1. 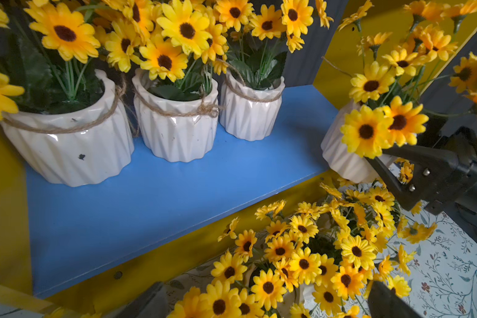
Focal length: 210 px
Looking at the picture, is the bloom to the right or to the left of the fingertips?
right
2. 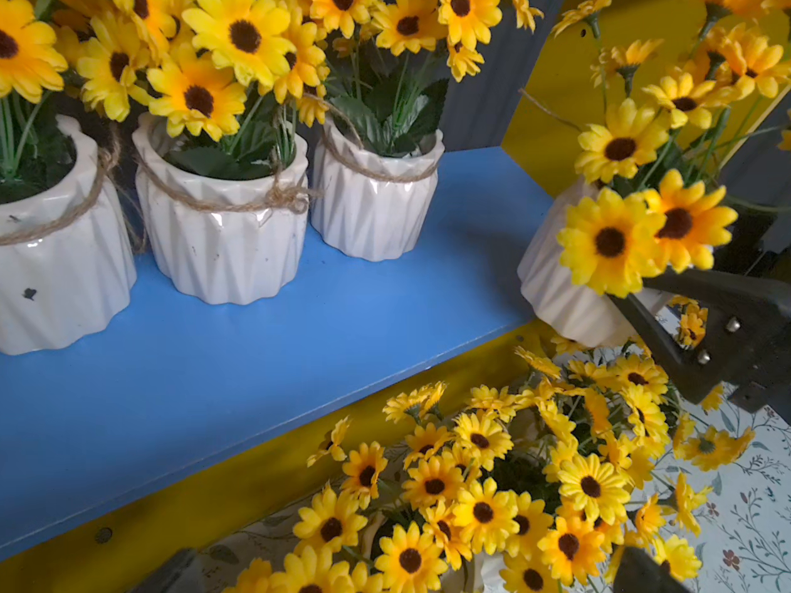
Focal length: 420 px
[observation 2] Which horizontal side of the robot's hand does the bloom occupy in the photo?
right
